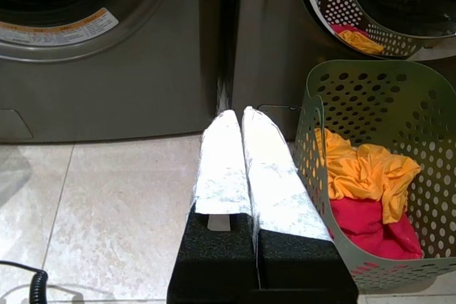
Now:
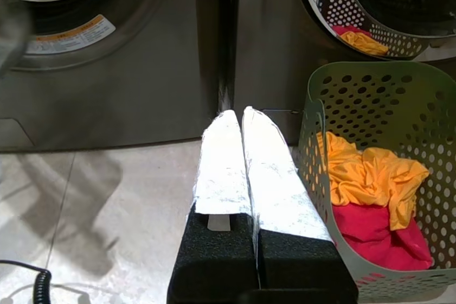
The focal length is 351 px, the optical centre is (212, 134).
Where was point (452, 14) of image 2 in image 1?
[446, 16]
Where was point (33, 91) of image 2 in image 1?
[34, 82]
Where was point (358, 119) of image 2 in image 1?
[353, 116]
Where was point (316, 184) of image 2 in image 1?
[313, 177]
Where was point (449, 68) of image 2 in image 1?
[442, 67]
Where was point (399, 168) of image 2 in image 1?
[392, 163]
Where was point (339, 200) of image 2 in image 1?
[334, 194]
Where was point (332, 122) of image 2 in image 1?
[328, 119]
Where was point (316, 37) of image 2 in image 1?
[315, 35]
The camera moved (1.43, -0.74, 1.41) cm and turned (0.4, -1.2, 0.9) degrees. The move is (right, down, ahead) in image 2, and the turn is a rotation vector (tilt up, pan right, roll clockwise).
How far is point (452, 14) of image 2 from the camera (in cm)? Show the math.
Same point in image 1: (446, 16)
Lens distortion: small
With the camera's turn undone = (446, 16) rotated by (-0.4, 1.2, -0.9) degrees = (454, 13)
Shift in x = 454 - 452 = 2 px, too small to triangulate
Depth by eye: about 63.1 cm
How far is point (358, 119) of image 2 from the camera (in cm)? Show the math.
Same point in image 1: (353, 116)
Lens distortion: small
With the camera's turn undone = (353, 116) rotated by (-0.4, 1.2, -0.9) degrees = (361, 116)
Shift in x = 361 - 358 = 3 px, too small to triangulate
Depth by eye: about 76.6 cm
